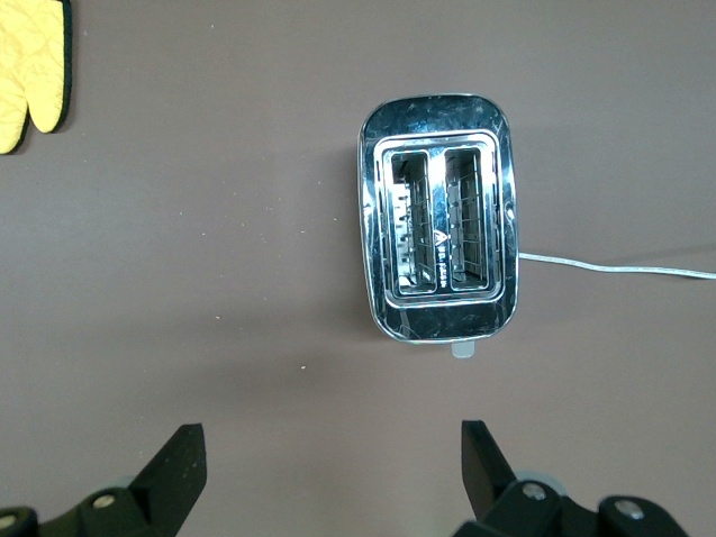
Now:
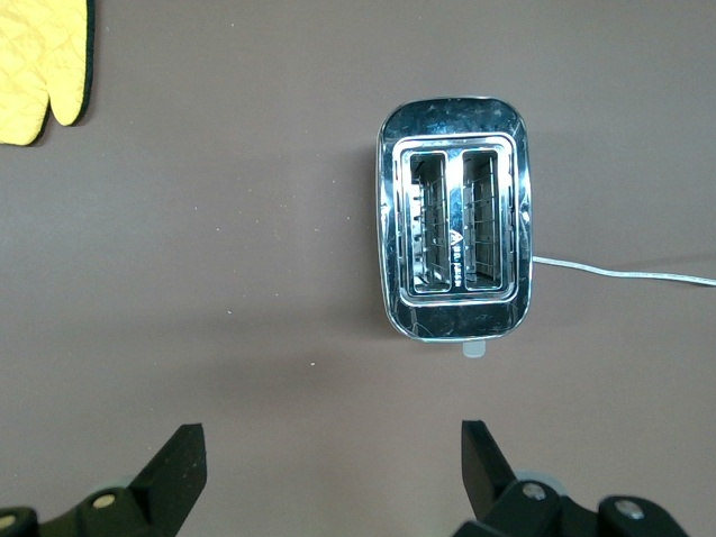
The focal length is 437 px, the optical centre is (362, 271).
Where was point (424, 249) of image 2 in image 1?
[411, 250]
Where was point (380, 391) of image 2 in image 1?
[372, 393]
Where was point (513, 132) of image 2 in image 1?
[495, 128]
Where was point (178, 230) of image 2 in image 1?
[163, 236]
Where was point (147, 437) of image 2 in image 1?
[138, 446]
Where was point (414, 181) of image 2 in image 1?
[398, 181]
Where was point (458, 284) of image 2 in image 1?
[443, 285]
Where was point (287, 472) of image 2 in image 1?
[280, 477]
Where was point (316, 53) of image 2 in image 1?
[298, 53]
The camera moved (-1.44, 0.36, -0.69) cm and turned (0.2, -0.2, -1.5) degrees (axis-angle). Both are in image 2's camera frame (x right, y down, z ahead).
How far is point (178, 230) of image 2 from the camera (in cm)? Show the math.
In image 1: (163, 236)
Lens distortion: small
Without the rotation = (163, 236) rotated by (-0.2, 0.2, 1.5) degrees = (166, 232)
Shift in x = 166 - 178 = -12 px
Pixels from centre = 166 - 362 = -196 px
Depth = (focal length * move right - pixels from centre * move ahead) / shift = (437 * (-1.44) - (-196) * (-0.69)) / (-12) = (-629.28 - 135.24) / (-12) = -764.52 / (-12) = 63.7 cm
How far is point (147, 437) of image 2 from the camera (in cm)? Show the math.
In image 1: (138, 446)
Lens distortion: small
Without the rotation = (138, 446) rotated by (-0.2, 0.2, 1.5) degrees = (135, 442)
Shift in x = 135 - 147 = -12 px
Pixels from centre = 135 - 362 = -227 px
Depth = (focal length * move right - pixels from centre * move ahead) / shift = (437 * (-1.44) - (-227) * (-0.69)) / (-12) = (-629.28 - 156.63) / (-12) = -785.91 / (-12) = 65.5 cm
